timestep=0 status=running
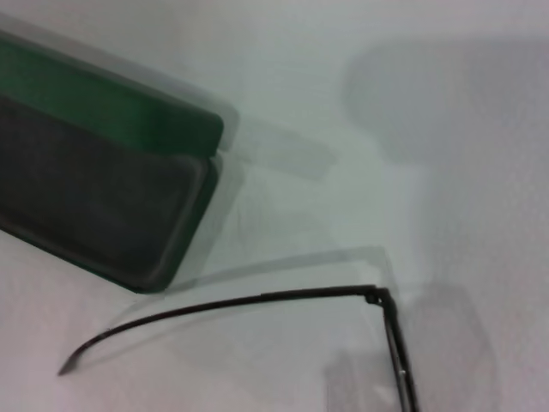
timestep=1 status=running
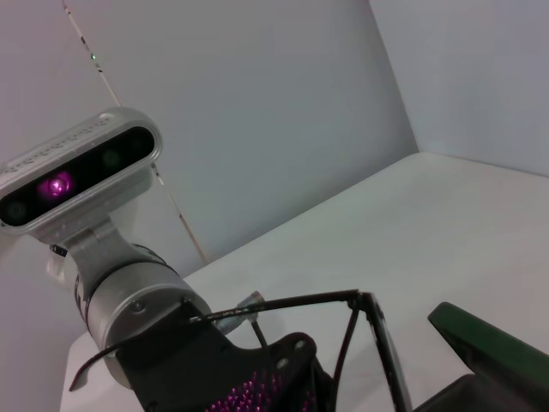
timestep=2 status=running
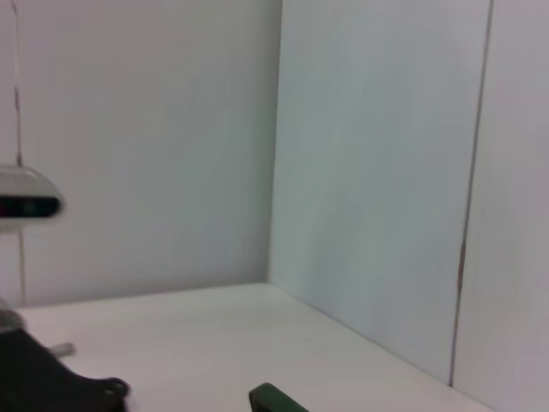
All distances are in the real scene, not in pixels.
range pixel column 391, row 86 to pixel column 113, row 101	39.1 cm
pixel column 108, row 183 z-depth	77.0 cm
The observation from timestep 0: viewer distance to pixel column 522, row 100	19.9 cm
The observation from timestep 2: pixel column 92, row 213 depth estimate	76.7 cm
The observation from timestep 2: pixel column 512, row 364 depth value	48.0 cm
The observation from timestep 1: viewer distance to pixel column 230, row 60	72.4 cm
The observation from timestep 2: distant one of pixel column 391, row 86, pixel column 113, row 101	pixel column 113, row 101
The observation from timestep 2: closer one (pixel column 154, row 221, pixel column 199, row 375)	pixel column 199, row 375
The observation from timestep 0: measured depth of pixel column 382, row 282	20.5 cm
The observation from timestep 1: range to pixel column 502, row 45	55.3 cm
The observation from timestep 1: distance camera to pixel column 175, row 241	76.8 cm
